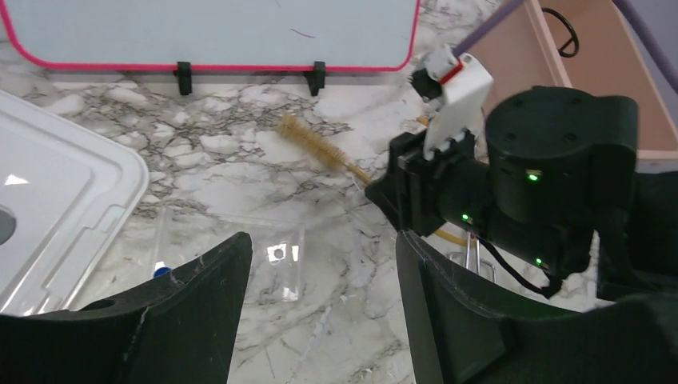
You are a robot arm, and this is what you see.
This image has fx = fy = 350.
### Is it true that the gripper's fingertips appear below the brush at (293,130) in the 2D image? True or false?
true

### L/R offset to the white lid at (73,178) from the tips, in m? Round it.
0.23 metres to the left

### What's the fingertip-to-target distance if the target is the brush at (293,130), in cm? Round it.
around 27 centimetres

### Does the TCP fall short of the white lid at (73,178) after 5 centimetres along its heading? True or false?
true

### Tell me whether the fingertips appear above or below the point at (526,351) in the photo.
above

